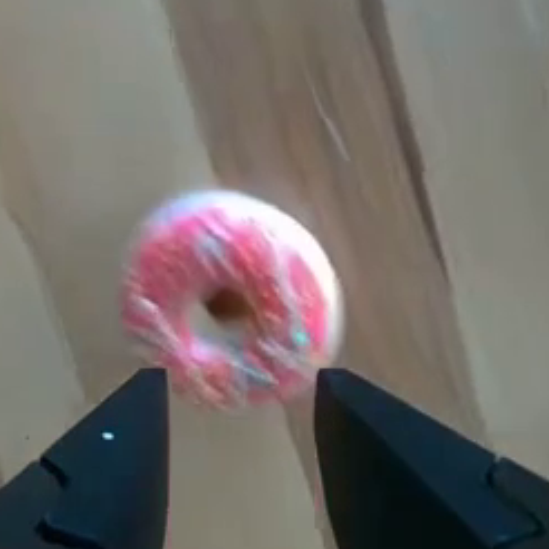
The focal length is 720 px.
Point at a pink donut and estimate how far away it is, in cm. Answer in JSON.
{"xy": [228, 284], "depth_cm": 15.6}
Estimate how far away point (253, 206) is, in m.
0.158
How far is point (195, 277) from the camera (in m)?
0.157
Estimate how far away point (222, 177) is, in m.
0.170
